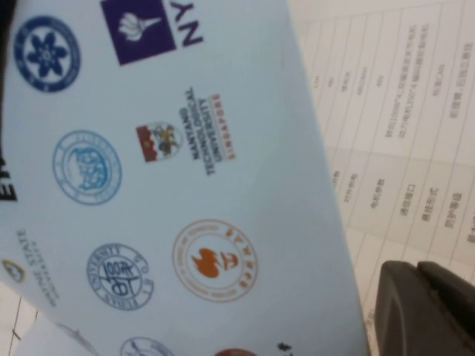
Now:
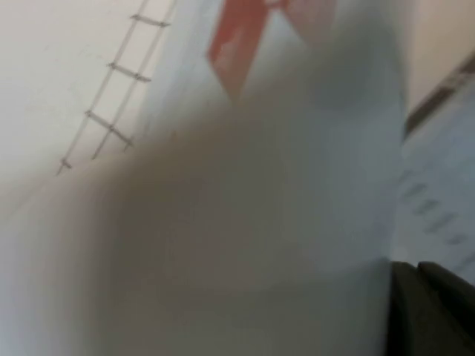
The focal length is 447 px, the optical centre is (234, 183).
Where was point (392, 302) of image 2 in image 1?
on the gripper
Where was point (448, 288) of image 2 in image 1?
on the gripper
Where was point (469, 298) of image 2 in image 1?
on the gripper
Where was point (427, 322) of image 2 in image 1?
on the gripper
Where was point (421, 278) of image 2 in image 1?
on the gripper
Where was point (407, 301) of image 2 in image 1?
on the gripper
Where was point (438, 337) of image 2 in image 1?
on the gripper
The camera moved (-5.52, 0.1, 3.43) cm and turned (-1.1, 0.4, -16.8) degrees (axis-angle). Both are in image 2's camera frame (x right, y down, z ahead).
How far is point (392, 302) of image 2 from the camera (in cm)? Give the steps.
Same point in image 1: it moves with the camera, so can't triangulate
Depth by eye ~ 9.4 cm
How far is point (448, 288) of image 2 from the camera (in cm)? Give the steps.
Same point in image 1: it moves with the camera, so can't triangulate
Depth by eye ~ 9.5 cm
